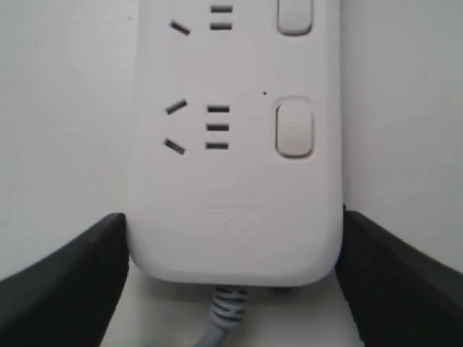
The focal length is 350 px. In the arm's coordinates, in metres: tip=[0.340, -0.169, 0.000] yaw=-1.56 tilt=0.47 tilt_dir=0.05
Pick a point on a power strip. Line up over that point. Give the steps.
Power strip: pixel (232, 165)
Going straight down, the gripper lands at: (235, 252)
Offset right in the image ~ -0.001 m
Offset up in the image ~ 0.028 m
Image right, in the arm's axes = (cos(yaw), sin(yaw)) = (cos(-1.56), sin(-1.56)) = (0.011, -1.000)
Image up, in the arm's axes = (-sin(yaw), cos(yaw)) = (1.000, 0.011)
Move = offset right * image right + offset up * image up = -0.001 * (0.011, -1.000) + 0.028 * (1.000, 0.011) = (0.028, 0.001) m
Goal = tip + move = (0.340, -0.169) + (0.028, 0.001) = (0.368, -0.168) m
Length of the move = sqrt(0.028**2 + 0.001**2) = 0.028 m
Already lined up (within 0.02 m)? 0.028 >= 0.02, so no
